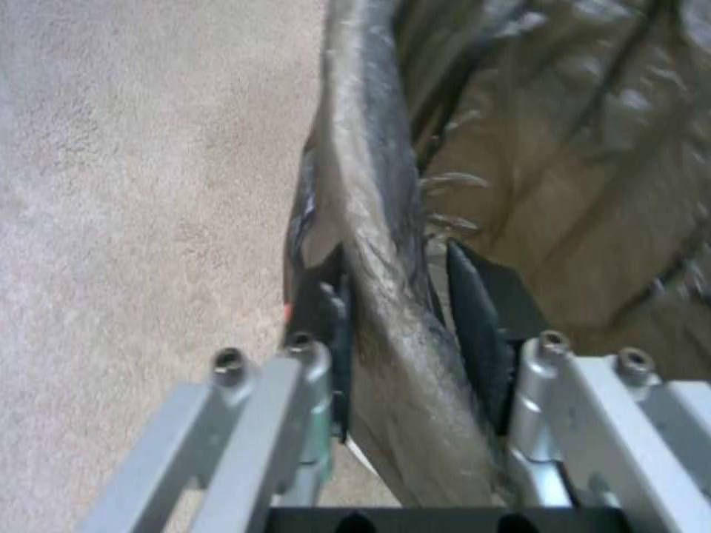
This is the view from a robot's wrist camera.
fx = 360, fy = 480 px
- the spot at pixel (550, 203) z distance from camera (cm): 29.5
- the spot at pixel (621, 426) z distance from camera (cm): 6.3
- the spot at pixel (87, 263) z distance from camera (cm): 29.7
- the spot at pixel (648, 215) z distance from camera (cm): 24.0
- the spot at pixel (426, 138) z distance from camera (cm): 28.0
